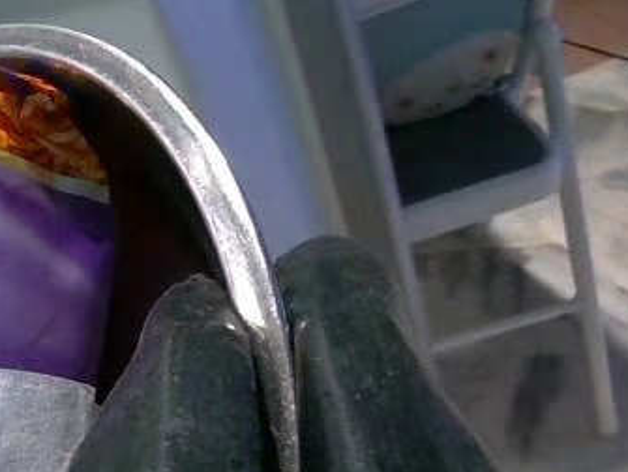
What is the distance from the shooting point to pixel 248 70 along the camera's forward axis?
40.6 centimetres

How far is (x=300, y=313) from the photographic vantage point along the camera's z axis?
0.077m

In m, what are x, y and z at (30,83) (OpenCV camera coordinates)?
(-0.046, -0.025, 0.117)

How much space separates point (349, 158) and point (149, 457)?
16.64 inches

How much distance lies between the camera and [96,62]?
112 millimetres

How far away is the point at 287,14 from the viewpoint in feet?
1.355

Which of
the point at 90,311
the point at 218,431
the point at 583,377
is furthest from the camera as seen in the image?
the point at 583,377

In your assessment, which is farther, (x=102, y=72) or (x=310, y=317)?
(x=102, y=72)

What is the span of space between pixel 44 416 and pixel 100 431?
0.036 meters

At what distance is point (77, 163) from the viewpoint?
11.6 centimetres

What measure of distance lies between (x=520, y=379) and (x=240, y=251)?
3.385 ft

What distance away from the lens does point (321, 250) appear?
94 millimetres

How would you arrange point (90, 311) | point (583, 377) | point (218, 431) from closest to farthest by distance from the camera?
point (218, 431) < point (90, 311) < point (583, 377)

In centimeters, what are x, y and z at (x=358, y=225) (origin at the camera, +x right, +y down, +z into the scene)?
(2.8, -0.7, 50.4)

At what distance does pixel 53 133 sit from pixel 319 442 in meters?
0.075

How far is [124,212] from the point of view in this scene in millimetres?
119

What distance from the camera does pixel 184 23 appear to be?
1.198 feet

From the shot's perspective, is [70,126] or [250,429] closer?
[250,429]

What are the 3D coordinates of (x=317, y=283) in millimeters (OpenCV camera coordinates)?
(0, 5, 81)

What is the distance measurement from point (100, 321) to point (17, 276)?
0.014m

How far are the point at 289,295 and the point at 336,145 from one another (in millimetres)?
390

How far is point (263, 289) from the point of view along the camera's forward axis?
0.259 ft

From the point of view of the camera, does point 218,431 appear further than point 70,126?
No
